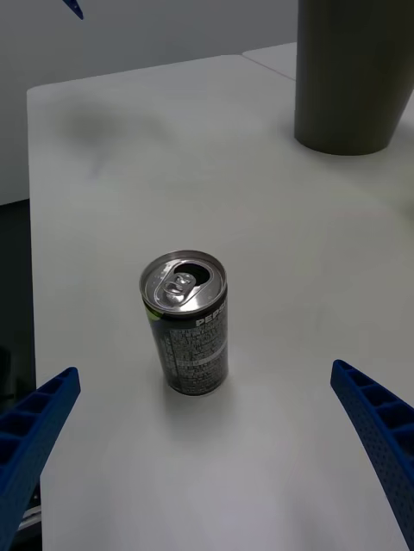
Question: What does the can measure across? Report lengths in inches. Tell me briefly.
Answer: Close to 1.9 in.

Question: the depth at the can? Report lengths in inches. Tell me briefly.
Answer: 7.3 in, roughly.

